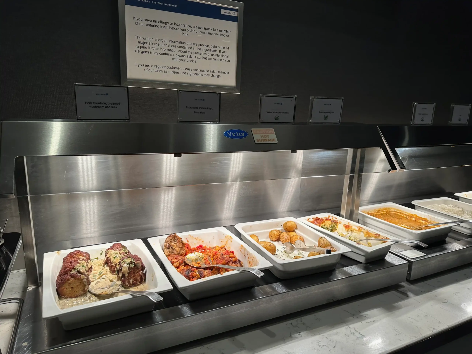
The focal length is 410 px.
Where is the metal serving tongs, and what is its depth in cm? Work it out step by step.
Position in the image: (305, 248)
Edge pixels: (283, 245), (330, 251)
Size in pixels = sqrt((330 - 283)^2 + (251 - 245)^2) = 47 px
Real size: about 13.2 cm
Distance from the camera = focal length * real size / size in pixels = 410 * 13.2 / 47 = 115.1 cm
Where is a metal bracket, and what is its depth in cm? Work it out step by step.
Position in the image: (26, 220)
Edge pixels: (19, 156), (33, 284)
Size in pixels = sqrt((33 - 19)^2 + (284 - 156)^2) = 129 px
Real size: about 29.0 cm
Distance from the camera = focal length * real size / size in pixels = 410 * 29.0 / 129 = 92.2 cm
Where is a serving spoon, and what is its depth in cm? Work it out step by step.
Position in the image: (206, 263)
Edge pixels: (185, 258), (263, 274)
Size in pixels = sqrt((263 - 185)^2 + (274 - 258)^2) = 80 px
Real size: about 20.5 cm
Distance from the camera = focal length * real size / size in pixels = 410 * 20.5 / 80 = 105.1 cm
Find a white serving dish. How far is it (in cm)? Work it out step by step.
Position in the image: (103, 305)
Edge pixels: (43, 298), (166, 278)
Size in pixels = sqrt((166 - 43)^2 + (298 - 278)^2) = 125 px
Real size: about 26.9 cm
Distance from the camera = focal length * real size / size in pixels = 410 * 26.9 / 125 = 88.2 cm
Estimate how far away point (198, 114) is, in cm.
97.6
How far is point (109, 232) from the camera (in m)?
1.228
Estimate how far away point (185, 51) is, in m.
1.233
